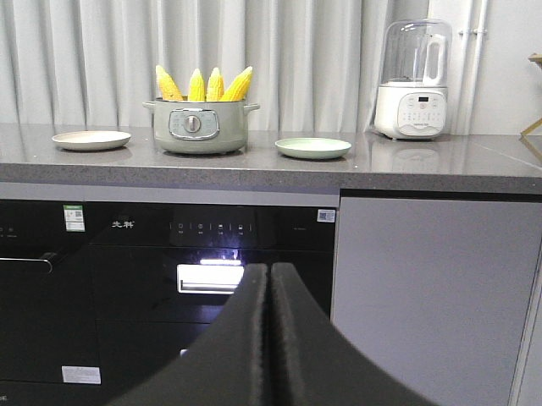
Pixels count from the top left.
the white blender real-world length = 14 in.
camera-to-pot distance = 39 in.
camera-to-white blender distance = 50 in.
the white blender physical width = 8 in.
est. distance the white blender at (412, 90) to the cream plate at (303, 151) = 19 in.
